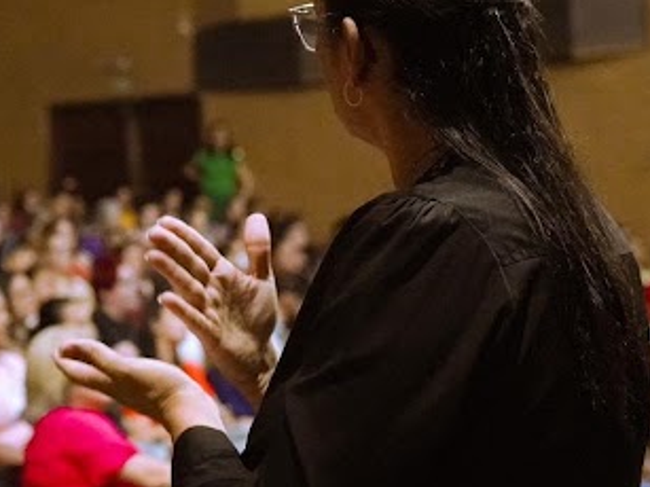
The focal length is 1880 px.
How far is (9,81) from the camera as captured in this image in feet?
49.0

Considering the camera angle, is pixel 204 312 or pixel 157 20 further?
pixel 157 20

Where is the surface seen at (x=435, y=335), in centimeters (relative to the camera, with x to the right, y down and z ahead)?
(7, 6, 123)

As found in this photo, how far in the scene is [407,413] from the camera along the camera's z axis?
123cm

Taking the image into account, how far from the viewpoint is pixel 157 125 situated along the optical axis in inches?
559

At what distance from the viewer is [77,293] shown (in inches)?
213

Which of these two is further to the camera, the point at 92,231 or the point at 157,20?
the point at 157,20

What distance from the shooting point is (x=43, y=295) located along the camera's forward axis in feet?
21.9

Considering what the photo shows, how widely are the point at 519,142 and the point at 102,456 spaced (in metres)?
3.06

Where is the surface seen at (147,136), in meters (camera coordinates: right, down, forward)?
(-1.36, -0.82, 14.26)

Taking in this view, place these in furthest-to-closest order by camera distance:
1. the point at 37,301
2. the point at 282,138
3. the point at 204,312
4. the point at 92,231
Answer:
the point at 282,138
the point at 92,231
the point at 37,301
the point at 204,312

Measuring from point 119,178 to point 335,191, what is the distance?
6.66 ft

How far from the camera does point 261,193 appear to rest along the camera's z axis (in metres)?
13.6

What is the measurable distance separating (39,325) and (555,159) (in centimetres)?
402

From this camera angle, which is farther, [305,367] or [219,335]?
[219,335]

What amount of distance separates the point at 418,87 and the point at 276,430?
27cm

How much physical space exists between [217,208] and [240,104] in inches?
47.0

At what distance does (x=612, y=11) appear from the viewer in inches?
474

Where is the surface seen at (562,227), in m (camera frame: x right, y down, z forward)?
(0.16, -0.01, 1.31)

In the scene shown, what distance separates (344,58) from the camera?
53.9 inches

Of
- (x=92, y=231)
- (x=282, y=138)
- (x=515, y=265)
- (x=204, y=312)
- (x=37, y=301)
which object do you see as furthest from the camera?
(x=282, y=138)

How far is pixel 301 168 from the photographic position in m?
13.3

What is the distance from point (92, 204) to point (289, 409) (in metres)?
13.4
